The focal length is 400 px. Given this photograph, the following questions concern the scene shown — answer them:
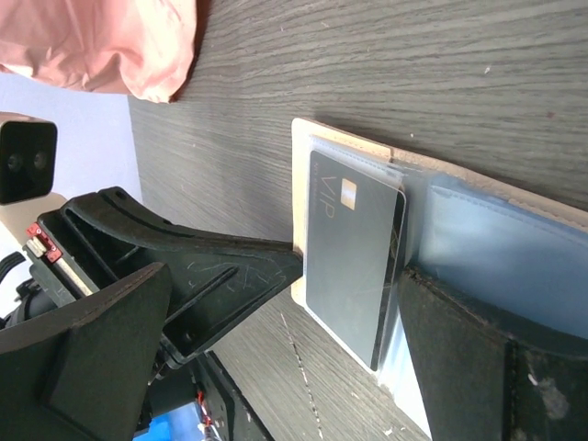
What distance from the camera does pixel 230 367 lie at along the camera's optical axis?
14.97 inches

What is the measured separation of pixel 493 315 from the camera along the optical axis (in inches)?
3.68

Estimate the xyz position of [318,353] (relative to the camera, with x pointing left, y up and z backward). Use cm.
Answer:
(-1.4, -7.6, -22.6)

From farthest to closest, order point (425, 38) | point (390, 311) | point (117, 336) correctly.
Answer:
point (390, 311)
point (425, 38)
point (117, 336)

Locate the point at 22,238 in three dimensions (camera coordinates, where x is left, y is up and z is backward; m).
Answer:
(0.127, -0.008, -0.182)

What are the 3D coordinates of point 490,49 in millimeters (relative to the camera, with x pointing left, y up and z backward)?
(-54, 47, -110)

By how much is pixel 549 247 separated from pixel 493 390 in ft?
0.133

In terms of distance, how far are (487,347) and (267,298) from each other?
0.439 feet

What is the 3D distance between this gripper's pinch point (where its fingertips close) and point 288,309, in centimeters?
10.5

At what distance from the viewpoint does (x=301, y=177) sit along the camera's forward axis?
0.598 ft

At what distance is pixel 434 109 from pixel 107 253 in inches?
6.38

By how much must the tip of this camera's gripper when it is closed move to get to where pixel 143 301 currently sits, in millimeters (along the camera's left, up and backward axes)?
(42, -5, 27)

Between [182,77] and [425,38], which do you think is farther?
[182,77]

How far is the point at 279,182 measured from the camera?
225 millimetres

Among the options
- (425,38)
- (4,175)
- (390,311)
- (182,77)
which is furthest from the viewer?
(182,77)

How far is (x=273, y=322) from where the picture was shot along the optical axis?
272 mm

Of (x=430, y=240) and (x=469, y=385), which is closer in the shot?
(x=469, y=385)

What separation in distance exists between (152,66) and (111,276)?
251 mm

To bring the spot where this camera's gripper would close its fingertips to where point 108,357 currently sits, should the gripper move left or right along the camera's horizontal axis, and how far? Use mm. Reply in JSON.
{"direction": "left", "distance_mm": 42}

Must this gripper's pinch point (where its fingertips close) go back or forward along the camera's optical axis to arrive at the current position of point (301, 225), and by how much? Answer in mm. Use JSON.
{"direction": "forward", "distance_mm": 45}

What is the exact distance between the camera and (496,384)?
0.262 ft

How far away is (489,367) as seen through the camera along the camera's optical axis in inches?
3.25

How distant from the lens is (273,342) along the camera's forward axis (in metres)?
0.279

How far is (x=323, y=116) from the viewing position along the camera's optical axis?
17.9cm

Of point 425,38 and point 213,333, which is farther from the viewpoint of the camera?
point 213,333

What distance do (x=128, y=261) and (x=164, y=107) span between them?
24.5 centimetres

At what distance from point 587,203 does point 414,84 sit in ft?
0.209
